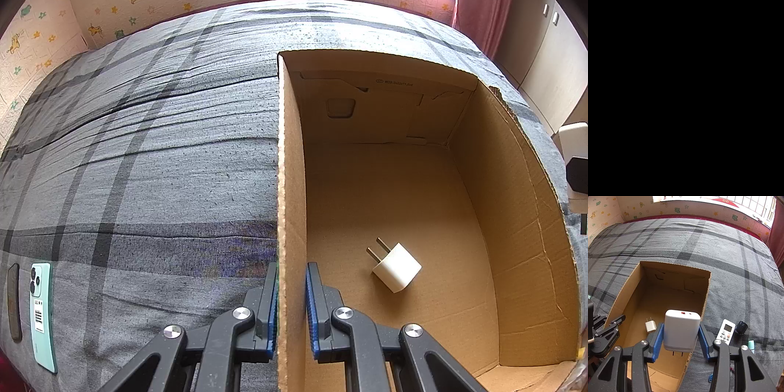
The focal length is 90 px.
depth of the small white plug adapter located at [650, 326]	9 inches.
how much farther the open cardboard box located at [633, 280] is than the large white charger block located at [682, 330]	6 inches.
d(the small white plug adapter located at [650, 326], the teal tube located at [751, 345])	13 inches.
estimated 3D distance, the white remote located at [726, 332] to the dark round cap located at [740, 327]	2 inches.
